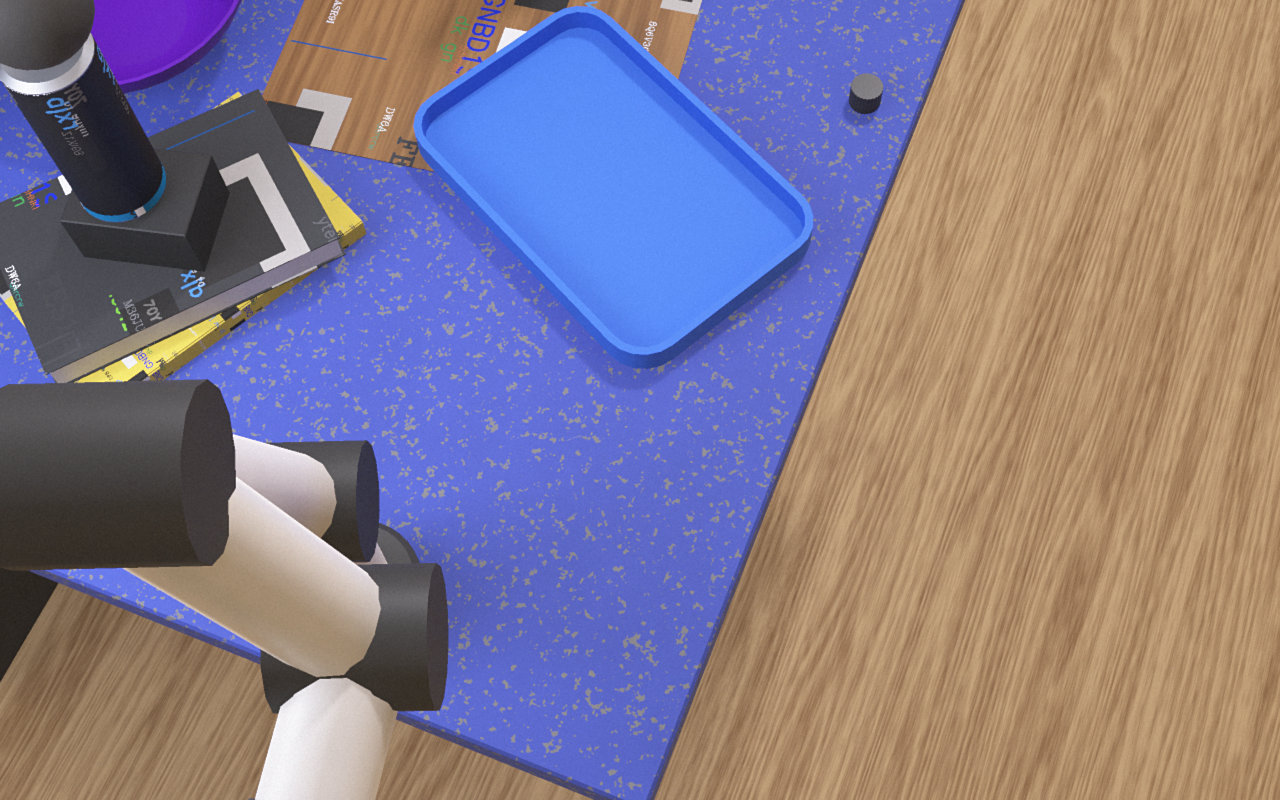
Estimate how far from the lens the tray @ (614, 185) is. Roughly is fine. Use a full sentence.

The z-distance from the camera to the tray @ (614, 185) is 1007 mm.

Checking: how far is the cap @ (865, 93) from my camera right now? Roughly is fine. Use a full sentence.

The camera is separated from the cap @ (865, 93) by 1019 mm.

Any idea how far pixel (25, 799) is from the cap @ (865, 93)? Roughly is fine. Use a full sentence.

The real-world distance between pixel (25, 799) and the cap @ (865, 93) is approximately 1213 mm.

Is pixel (152, 96) farther from the camera than the box @ (165, 225), or is it the other way around? Use a full sentence.

Between pixel (152, 96) and the box @ (165, 225), the one lying at greater depth is pixel (152, 96).

Estimate the distance from the camera to the book @ (159, 302). Roughly is fine. Use a full sentence.

Looking through the camera, the book @ (159, 302) is about 938 mm away.

depth from camera for pixel (7, 696)
Roughly is fine. Use a full sentence.

Judging by eye, pixel (7, 696) is 1690 mm from the camera.

Camera-to-pixel (446, 452) range? Roughly is fine. Use a full sentence.

Looking through the camera, pixel (446, 452) is about 930 mm away.

